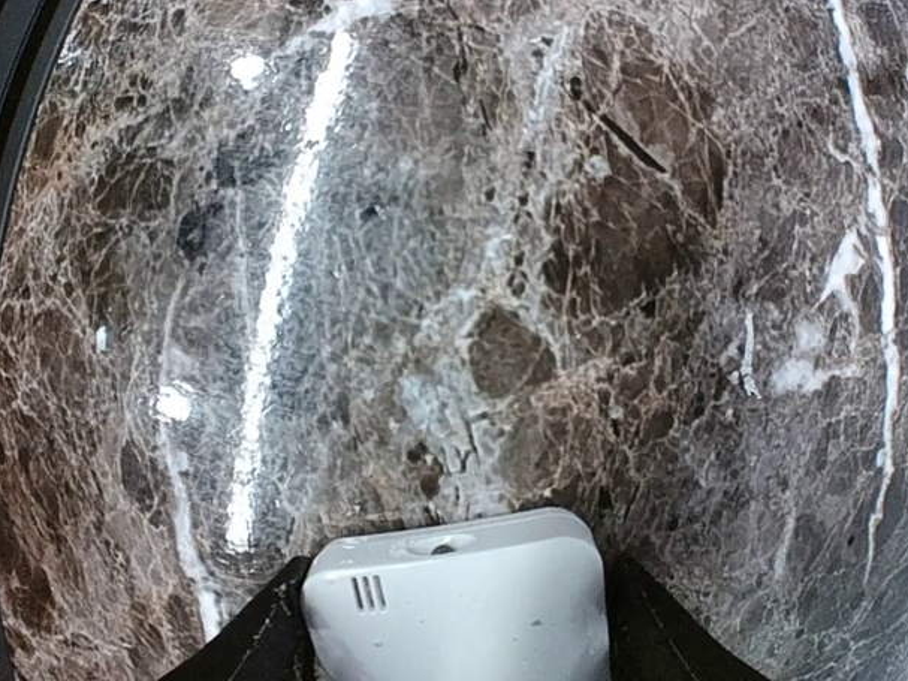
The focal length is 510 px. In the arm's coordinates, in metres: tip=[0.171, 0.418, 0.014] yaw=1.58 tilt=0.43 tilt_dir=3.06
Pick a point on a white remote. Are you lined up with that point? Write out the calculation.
White remote: at (456, 599)
Going straight down, the gripper lands at: (462, 583)
Error right in the image ≈ -0.002 m
Error up in the image ≈ 0.005 m, ignoring height (the point only appears below the landing spot because of the viewpoint)
Image right, in the arm's axes = (cos(yaw), sin(yaw)) = (cos(1.58), sin(1.58)) = (-0.009, 1.000)
Image up, in the arm's axes = (-sin(yaw), cos(yaw)) = (-1.000, -0.009)
Move = error right × image right + error up × image up = -0.002 × (-0.009, 1.000) + 0.005 × (-1.000, -0.009) = (-0.005, -0.002) m
Target = tip + move = (0.171, 0.418) + (-0.005, -0.002) = (0.166, 0.416) m
Length of the move = √((-0.005)² + (-0.002)²) = 0.005 m
Lined up (within 0.02 m)? 0.005 < 0.02, so yes
